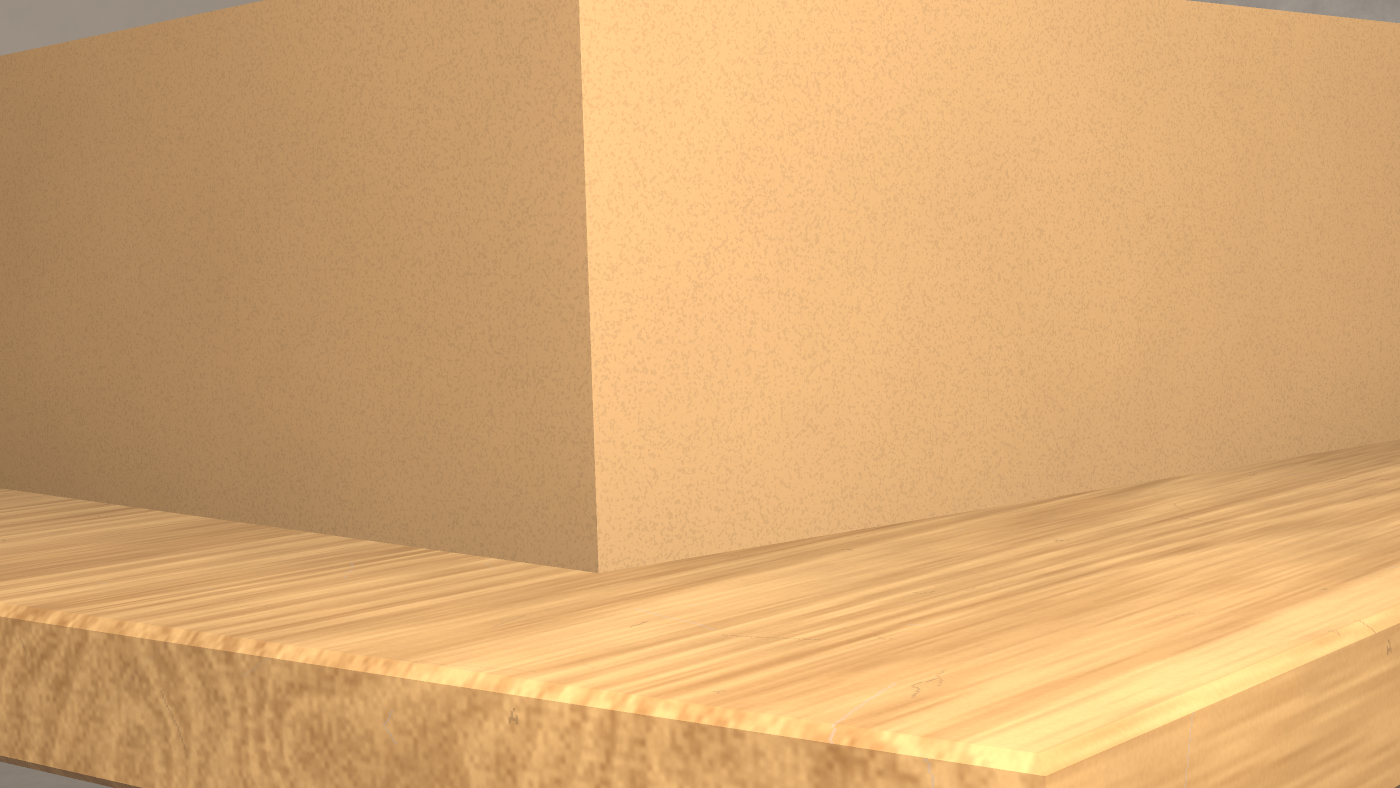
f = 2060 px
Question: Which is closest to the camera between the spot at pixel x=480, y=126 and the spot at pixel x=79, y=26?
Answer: The spot at pixel x=480, y=126.

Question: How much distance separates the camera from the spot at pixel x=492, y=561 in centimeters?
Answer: About 41.2 cm.

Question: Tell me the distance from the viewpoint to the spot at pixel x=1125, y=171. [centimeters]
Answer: About 50.4 cm.

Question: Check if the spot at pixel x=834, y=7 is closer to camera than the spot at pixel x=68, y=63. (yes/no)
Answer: Yes.

